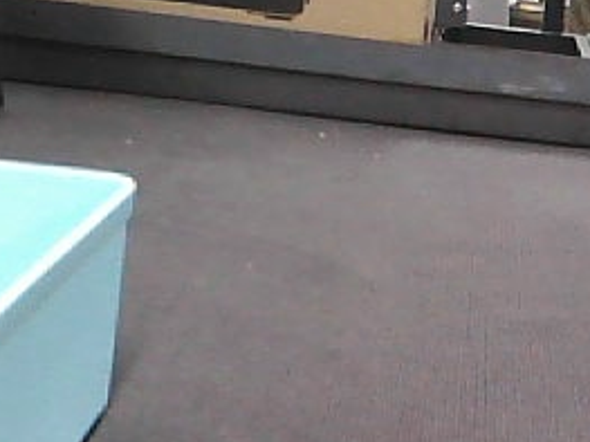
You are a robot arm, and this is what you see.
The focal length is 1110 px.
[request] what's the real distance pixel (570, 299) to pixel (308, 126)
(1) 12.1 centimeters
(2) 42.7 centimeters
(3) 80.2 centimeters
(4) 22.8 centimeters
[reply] 2
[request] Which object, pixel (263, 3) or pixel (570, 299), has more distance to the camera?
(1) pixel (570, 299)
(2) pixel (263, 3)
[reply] 2
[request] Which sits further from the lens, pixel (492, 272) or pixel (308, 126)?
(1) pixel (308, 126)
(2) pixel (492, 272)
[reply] 1
